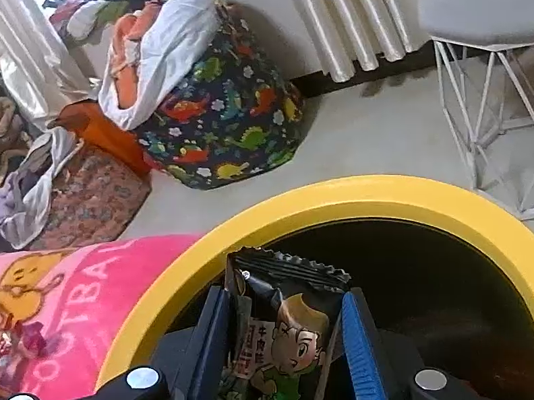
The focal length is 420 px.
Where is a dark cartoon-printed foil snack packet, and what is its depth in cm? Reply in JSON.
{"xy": [289, 298], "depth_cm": 12.0}
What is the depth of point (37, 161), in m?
1.341
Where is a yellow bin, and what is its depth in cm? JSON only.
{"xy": [447, 271], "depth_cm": 23.6}
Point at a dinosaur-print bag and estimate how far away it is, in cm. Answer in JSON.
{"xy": [229, 122], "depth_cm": 116.5}
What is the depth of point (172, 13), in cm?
103.5
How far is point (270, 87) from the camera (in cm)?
123.0
